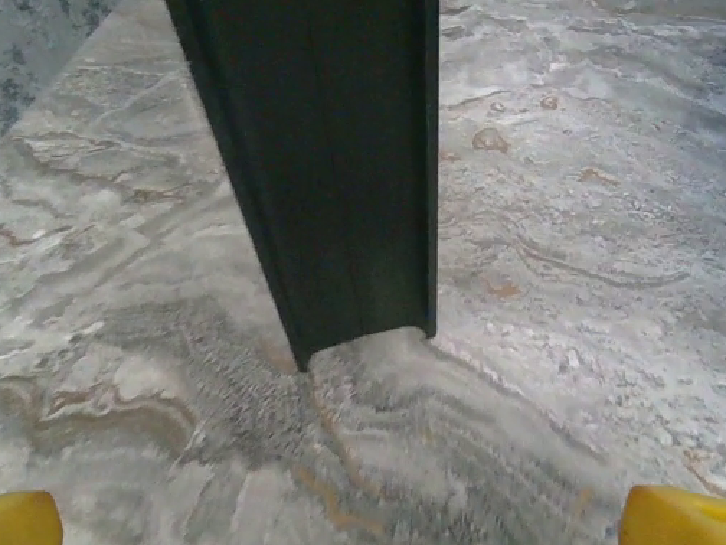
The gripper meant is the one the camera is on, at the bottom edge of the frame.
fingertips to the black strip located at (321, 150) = 7.2 centimetres
